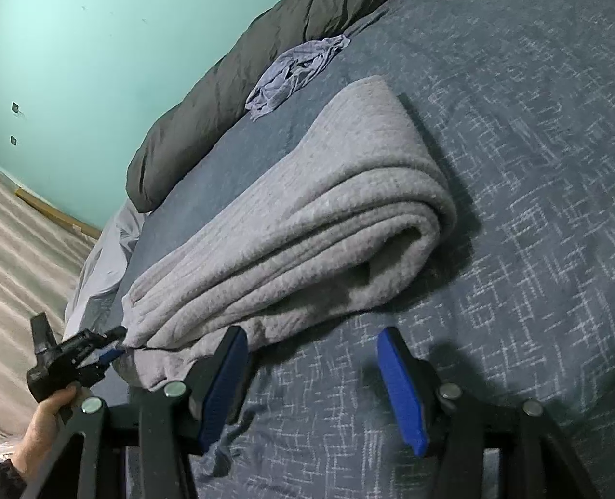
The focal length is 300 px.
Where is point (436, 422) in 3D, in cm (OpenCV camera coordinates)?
(3.5, 4.7, 6.5)

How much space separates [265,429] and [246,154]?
0.472m

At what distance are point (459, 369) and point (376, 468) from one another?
65 millimetres

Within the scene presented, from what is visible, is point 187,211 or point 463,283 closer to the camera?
point 463,283

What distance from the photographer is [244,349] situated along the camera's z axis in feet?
0.367

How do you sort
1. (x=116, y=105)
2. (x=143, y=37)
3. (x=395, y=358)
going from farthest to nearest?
(x=116, y=105) → (x=143, y=37) → (x=395, y=358)

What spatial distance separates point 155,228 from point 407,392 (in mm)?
1013

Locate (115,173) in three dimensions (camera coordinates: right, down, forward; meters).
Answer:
(-1.083, -0.432, 1.368)

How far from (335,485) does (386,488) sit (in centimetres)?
3.3

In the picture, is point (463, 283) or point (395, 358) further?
point (463, 283)

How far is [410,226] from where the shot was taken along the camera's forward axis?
129 millimetres

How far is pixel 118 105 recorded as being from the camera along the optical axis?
41.44 inches

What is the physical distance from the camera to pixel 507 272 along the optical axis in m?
0.116

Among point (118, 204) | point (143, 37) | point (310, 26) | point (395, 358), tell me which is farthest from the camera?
point (118, 204)

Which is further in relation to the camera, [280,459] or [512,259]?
[280,459]

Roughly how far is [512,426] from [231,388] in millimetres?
91

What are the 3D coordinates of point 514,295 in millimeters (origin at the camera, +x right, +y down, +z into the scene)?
(95, 21, 109)

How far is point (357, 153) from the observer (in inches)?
5.64

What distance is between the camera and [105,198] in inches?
59.39

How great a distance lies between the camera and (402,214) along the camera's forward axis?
0.416ft

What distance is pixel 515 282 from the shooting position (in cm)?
11.1

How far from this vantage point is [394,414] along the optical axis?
0.413 feet

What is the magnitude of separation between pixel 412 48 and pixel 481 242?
0.301 m
